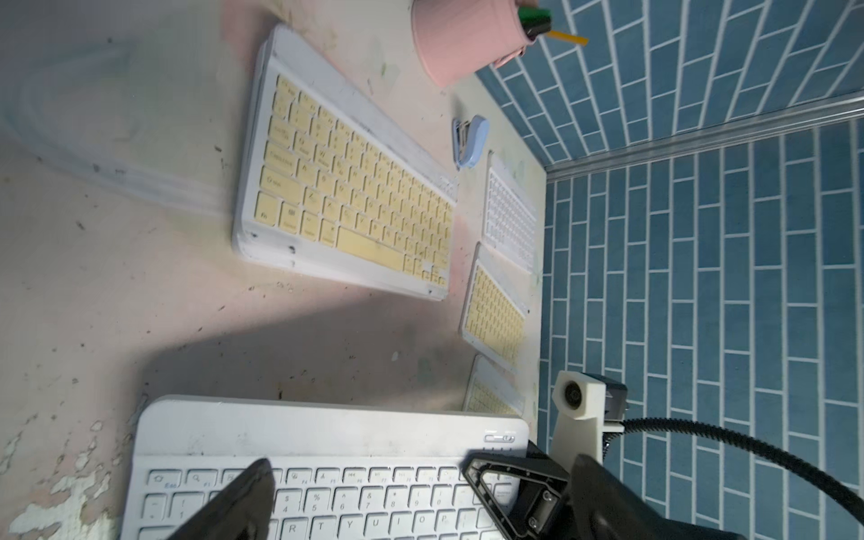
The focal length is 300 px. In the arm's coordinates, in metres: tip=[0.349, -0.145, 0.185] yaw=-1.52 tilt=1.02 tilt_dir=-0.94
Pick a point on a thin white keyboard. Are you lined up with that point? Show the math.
Thin white keyboard: pixel (364, 499)
Where the gripper would land if lowered straight down: (214, 375)
Gap right in the image ≈ 0.054 m
Gap up in the image ≈ -0.070 m
Image right, in the arm's axes = (cos(yaw), sin(yaw)) = (cos(-1.52), sin(-1.52)) = (0.051, -0.999)
Image up, in the arm's axes = (-sin(yaw), cos(yaw)) = (0.999, 0.051)
Move = gap right × image right + gap up × image up = 0.054 × (0.051, -0.999) + (-0.070) × (0.999, 0.051) = (-0.067, -0.058) m
New position = tip + move = (0.349, -0.145) + (-0.067, -0.058) = (0.282, -0.203) m
Distance to move = √((-0.067)² + (-0.058)²) = 0.089 m
Lined up (within 0.02 m)? 0.089 ≥ 0.02, so no
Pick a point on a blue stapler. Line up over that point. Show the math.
Blue stapler: pixel (469, 132)
Where the gripper would land if lowered straight down: (214, 375)
Gap right in the image ≈ 0.281 m
Gap up in the image ≈ 0.252 m
Image right, in the arm's axes = (cos(yaw), sin(yaw)) = (cos(-1.52), sin(-1.52)) = (0.051, -0.999)
Image up, in the arm's axes = (-sin(yaw), cos(yaw)) = (0.999, 0.051)
Move = gap right × image right + gap up × image up = 0.281 × (0.051, -0.999) + 0.252 × (0.999, 0.051) = (0.266, -0.268) m
New position = tip + move = (0.349, -0.145) + (0.266, -0.268) = (0.615, -0.413) m
Distance to move = √(0.266² + (-0.268)²) = 0.378 m
Lined up before moving (within 0.02 m)? 0.378 ≥ 0.02, so no
